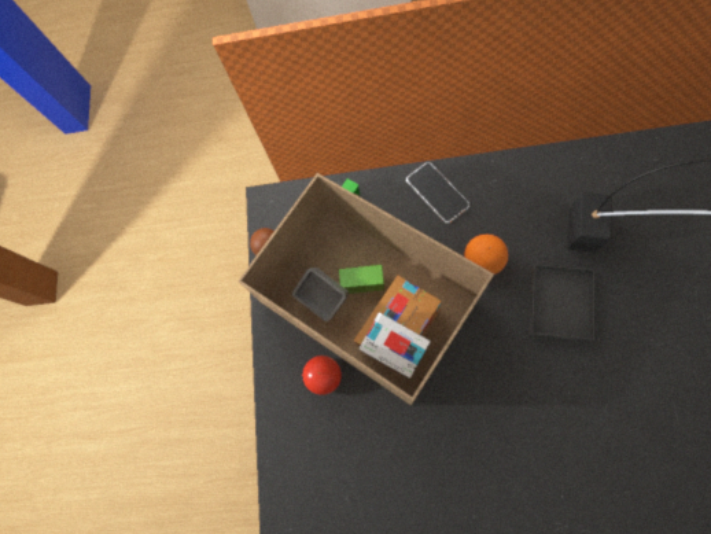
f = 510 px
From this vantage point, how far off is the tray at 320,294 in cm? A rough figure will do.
Approximately 103 centimeters.
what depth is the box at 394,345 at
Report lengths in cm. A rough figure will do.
I'd estimate 91 centimeters.
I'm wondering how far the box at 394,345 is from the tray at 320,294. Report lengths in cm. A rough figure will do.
I'd say 21 centimeters.
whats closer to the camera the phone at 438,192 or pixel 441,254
Pixel 441,254, by the look of it.
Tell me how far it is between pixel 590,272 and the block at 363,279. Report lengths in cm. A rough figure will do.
roughly 46 centimeters
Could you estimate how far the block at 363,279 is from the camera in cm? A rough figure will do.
The depth is 103 centimeters.
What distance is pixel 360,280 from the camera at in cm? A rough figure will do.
I'd estimate 103 centimeters.
